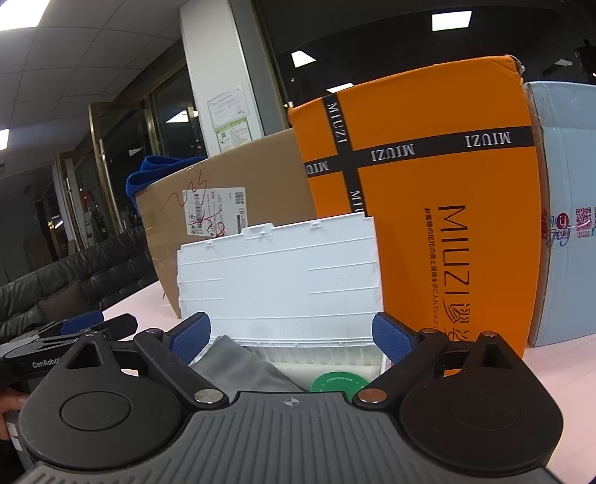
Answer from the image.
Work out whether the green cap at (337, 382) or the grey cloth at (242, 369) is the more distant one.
grey cloth
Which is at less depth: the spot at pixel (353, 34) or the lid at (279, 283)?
lid at (279, 283)
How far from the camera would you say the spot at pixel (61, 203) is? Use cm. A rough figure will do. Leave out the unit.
341
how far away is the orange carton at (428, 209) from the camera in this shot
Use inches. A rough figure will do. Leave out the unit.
8
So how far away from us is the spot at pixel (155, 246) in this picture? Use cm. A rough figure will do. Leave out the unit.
50
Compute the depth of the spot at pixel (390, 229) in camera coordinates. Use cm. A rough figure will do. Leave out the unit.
22
